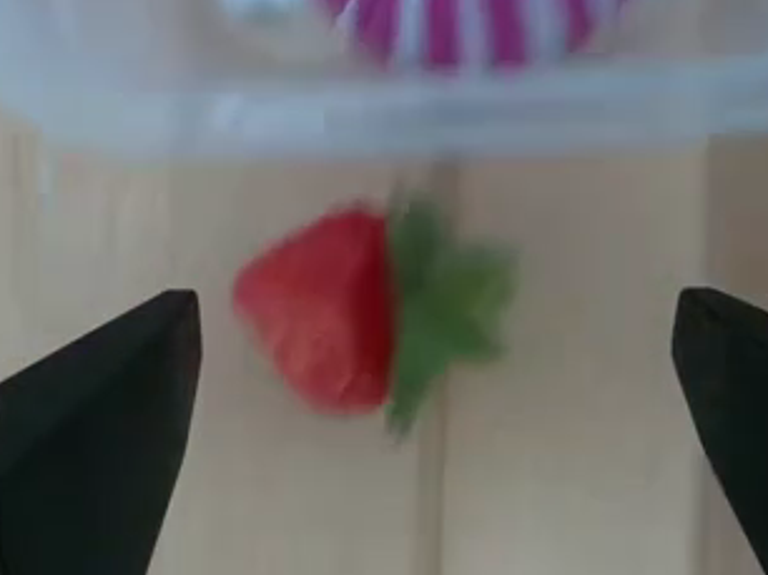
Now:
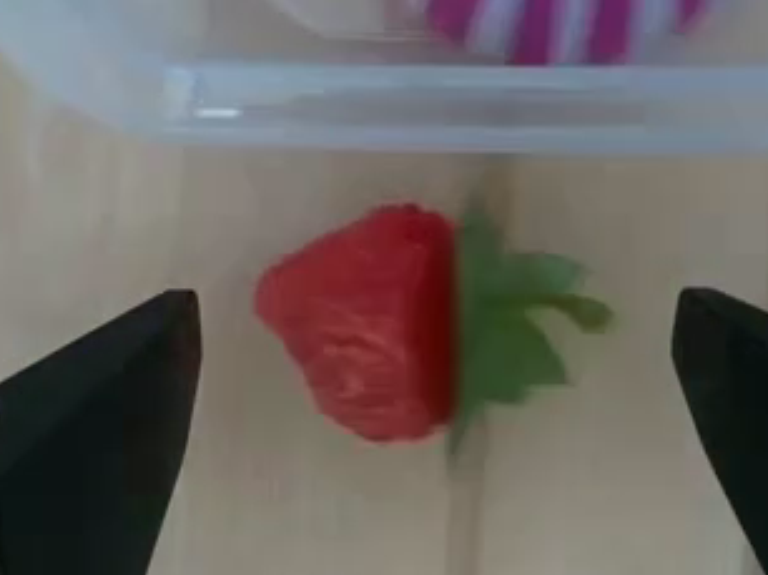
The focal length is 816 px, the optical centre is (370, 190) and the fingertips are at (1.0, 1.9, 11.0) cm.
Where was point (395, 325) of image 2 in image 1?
[344, 311]
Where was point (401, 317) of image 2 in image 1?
[348, 304]
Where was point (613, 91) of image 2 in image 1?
[530, 97]
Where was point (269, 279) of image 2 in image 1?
[243, 278]
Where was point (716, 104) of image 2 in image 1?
[633, 103]
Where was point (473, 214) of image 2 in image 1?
[415, 212]
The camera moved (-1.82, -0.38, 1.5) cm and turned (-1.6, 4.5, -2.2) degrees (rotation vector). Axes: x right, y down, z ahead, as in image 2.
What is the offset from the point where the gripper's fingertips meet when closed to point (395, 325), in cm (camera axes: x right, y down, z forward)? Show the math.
Same point in image 1: (344, 311)
Lens distortion: small
Without the rotation = (344, 311) rotated by (1.6, -4.5, 2.2) degrees = (276, 286)
Shift in x = 276 - 395 = -119 px
Pixels from centre = 276 - 370 = -94 px
Depth = (focal length * move right - pixels from centre * move ahead) / shift = (816 * (-1.82) - (-94) * 1.5) / (-119) = (-1485.12 - (-141)) / (-119) = -1344.12 / (-119) = 11.3 cm
Right of the camera = (x - centre x) * depth / focal length = (395 - 370) * 11.3 / 816 = 0.3 cm
Down from the camera = (y - centre y) * depth / focal length = (325 - 190) * 11.3 / 816 = 1.9 cm
Offset = (right, down, depth) - fingertips = (0.3, 1.9, 11.3) - (1.0, 1.9, 11.0) = (-0.7, 0.0, 0.3) cm
Between the fingers? yes
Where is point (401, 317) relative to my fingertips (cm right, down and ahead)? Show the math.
Same point in image 1: (348, 304)
Lens distortion: small
Without the rotation = (348, 304) rotated by (1.6, -4.5, 2.2) degrees = (280, 279)
Shift in x = 280 - 401 = -121 px
Pixels from centre = 280 - 370 = -90 px
Depth = (focal length * move right - pixels from centre * move ahead) / shift = (816 * (-1.82) - (-90) * 1.5) / (-121) = (-1485.12 - (-135)) / (-121) = -1350.12 / (-121) = 11.2 cm
Right of the camera = (x - centre x) * depth / focal length = (401 - 370) * 11.2 / 816 = 0.4 cm
Down from the camera = (y - centre y) * depth / focal length = (317 - 190) * 11.2 / 816 = 1.7 cm
Offset = (right, down, depth) - fingertips = (0.4, 1.7, 11.2) - (1.0, 1.9, 11.0) = (-0.6, -0.2, 0.2) cm
Between the fingers? yes
